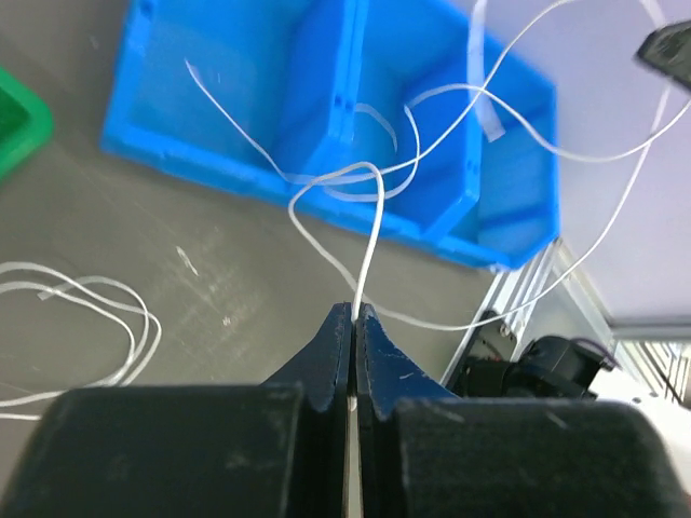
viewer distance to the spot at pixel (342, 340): 11cm.
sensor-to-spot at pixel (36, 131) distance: 25cm.
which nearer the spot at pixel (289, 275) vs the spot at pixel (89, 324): The spot at pixel (89, 324).
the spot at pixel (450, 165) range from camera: 43cm.
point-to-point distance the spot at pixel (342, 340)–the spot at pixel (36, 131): 26cm.
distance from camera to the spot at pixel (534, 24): 49cm.
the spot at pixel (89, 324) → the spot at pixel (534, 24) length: 56cm.
